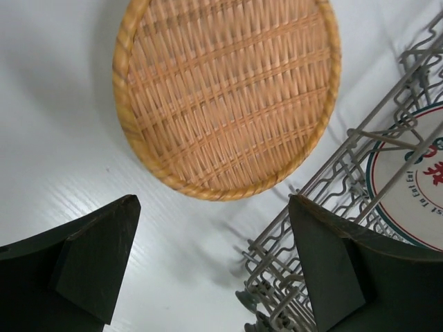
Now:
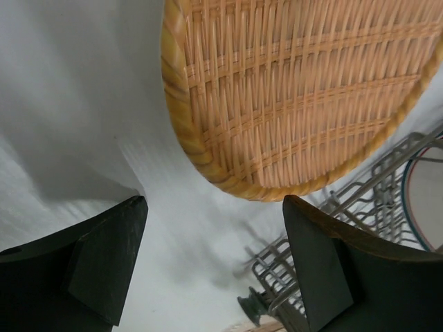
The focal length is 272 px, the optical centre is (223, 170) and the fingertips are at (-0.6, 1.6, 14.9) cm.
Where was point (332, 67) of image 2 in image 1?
[251, 96]
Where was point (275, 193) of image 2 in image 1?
[232, 193]
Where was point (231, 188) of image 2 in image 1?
[191, 192]
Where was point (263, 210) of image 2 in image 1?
[239, 211]
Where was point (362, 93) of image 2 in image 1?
[285, 108]
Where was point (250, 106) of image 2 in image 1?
[193, 134]
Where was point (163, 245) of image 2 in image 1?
[161, 250]
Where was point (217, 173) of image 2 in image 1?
[174, 182]
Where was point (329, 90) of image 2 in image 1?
[255, 111]
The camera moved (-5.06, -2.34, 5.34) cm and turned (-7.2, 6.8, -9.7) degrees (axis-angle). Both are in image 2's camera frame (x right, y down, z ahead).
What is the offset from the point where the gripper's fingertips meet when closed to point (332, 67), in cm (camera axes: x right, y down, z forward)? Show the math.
Match in image 1: (251, 96)
Lens distortion: small
Corrected for the turn = (251, 96) rotated by (7.2, -6.8, 9.7) degrees = (235, 62)
Disparity in x = 235 - 332 = -97 px
Pixels from centre = 235 - 223 = 12 px
Depth = (focal length × move right - pixels from centre × move ahead) / disparity = (272 × (-5.06) - 12 × 5.34) / (-97) = (-1376.32 - 64.08) / (-97) = -1440.4 / (-97) = 14.8 cm
Right of the camera = (x - centre x) × depth / focal length = (332 - 223) × 14.8 / 272 = 5.9 cm
Down from the camera = (y - centre y) × depth / focal length = (67 - 170) × 14.8 / 272 = -5.6 cm
Offset = (right, down, depth) - fingertips = (5.9, -5.6, 14.8) - (-0.6, 1.6, 14.9) = (6.5, -7.2, -0.1) cm
Between the fingers? no
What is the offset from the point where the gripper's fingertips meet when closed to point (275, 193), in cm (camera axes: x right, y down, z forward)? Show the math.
Match in image 1: (232, 193)
Lens distortion: small
Corrected for the turn = (232, 193) rotated by (7.2, -6.8, 9.7) degrees = (199, 157)
Disparity in x = 199 - 275 = -76 px
Pixels from centre = 199 - 223 = -24 px
Depth = (focal length × move right - pixels from centre × move ahead) / disparity = (272 × (-5.06) - (-24) × 5.34) / (-76) = (-1376.32 - (-128.16)) / (-76) = -1248.16 / (-76) = 16.4 cm
Right of the camera = (x - centre x) × depth / focal length = (275 - 223) × 16.4 / 272 = 3.1 cm
Down from the camera = (y - centre y) × depth / focal length = (193 - 170) × 16.4 / 272 = 1.4 cm
Offset = (right, down, depth) - fingertips = (3.1, 1.4, 16.4) - (-0.6, 1.6, 14.9) = (3.7, -0.2, 1.5) cm
Between the fingers? maybe
